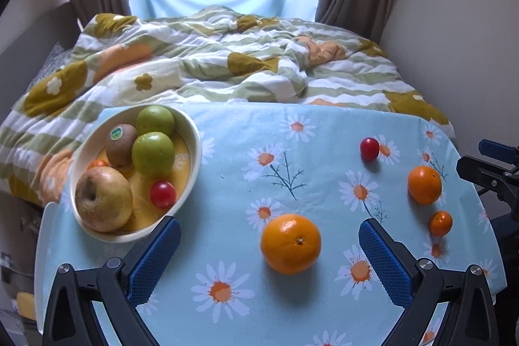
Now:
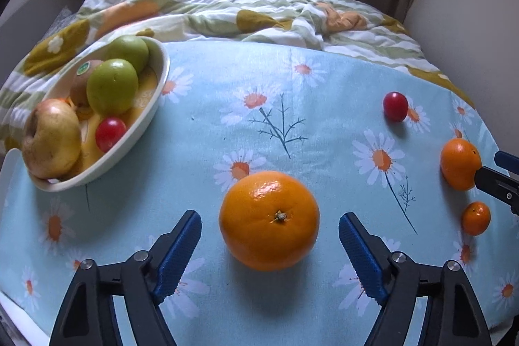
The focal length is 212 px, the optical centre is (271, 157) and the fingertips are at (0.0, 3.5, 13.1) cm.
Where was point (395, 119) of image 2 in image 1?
[370, 159]
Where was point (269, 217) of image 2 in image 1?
[294, 242]
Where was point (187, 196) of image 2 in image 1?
[230, 235]
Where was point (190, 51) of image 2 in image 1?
[205, 115]
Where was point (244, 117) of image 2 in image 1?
[260, 173]
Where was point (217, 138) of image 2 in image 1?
[244, 191]
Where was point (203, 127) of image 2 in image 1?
[232, 183]
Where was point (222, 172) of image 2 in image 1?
[252, 215]
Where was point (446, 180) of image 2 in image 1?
[413, 198]
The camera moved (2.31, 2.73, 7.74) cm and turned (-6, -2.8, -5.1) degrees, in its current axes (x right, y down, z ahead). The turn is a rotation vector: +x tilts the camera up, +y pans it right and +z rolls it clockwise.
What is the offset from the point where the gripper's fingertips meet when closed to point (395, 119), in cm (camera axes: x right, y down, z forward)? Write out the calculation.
In image 1: (370, 159)
Lens distortion: too large to triangulate
Depth: about 19.4 cm
Right of the camera: about 13.2 cm
Down from the camera: about -4.1 cm
Offset = (right, down, depth) - fingertips = (13.2, -4.1, 19.4) - (0.0, 3.5, 13.1) = (13.2, -7.6, 6.3) cm
Between the fingers? no
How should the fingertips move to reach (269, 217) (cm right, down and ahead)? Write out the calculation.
In image 1: (294, 242)
Lens distortion: small
With the camera's turn undone = (294, 242) rotated by (6, 2.8, 5.1) degrees = (297, 220)
Shift in x = 297 - 269 = 28 px
Pixels from centre = 297 - 271 = 26 px
Depth = (focal length * move right - pixels from centre * move ahead) / shift = (212 * 2.31 - 26 * 7.74) / 28 = (489.72 - 201.24) / 28 = 288.48 / 28 = 10.3 cm
Right of the camera = (x - centre x) * depth / focal length = (269 - 271) * 10.3 / 212 = -0.1 cm
Down from the camera = (y - centre y) * depth / focal length = (217 - 157) * 10.3 / 212 = 2.9 cm
Offset = (right, down, depth) - fingertips = (-0.1, 2.9, 10.3) - (0.0, 3.5, 13.1) = (-0.1, -0.6, -2.8) cm
Between the fingers? maybe
